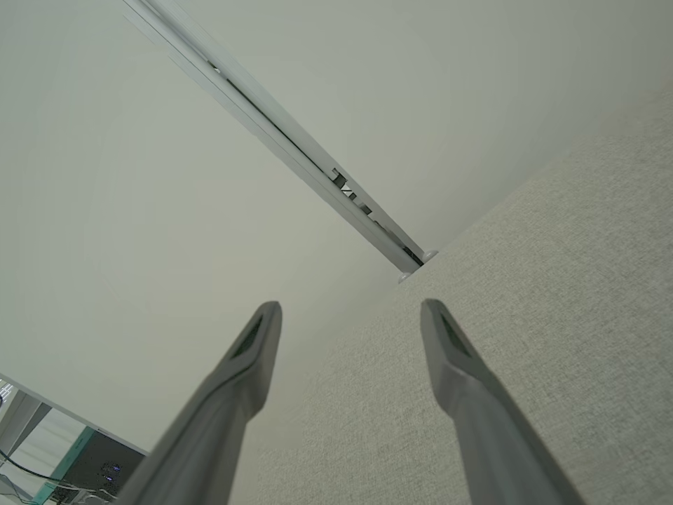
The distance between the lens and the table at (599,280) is 22 cm.
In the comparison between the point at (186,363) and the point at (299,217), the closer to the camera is the point at (299,217).
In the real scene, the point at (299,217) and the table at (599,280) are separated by 52 cm, point to point.
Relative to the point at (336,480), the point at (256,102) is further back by 31 cm.
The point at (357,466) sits 26 cm from the camera.
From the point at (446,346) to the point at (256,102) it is 59 cm.
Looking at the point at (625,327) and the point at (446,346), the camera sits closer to the point at (446,346).
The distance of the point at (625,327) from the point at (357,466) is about 21 cm.
